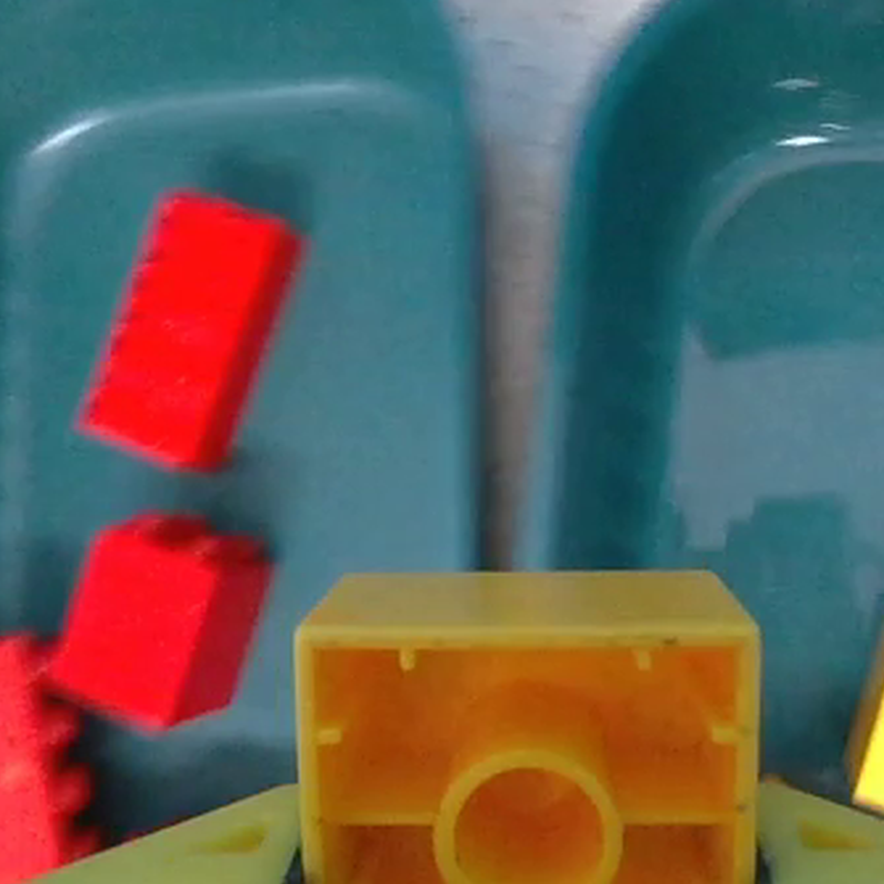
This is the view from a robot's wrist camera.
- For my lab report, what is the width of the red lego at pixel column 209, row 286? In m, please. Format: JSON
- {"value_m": 0.035}
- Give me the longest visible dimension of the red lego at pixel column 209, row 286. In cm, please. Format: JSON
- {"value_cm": 6.4}
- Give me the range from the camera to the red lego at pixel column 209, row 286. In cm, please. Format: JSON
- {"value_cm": 24.8}
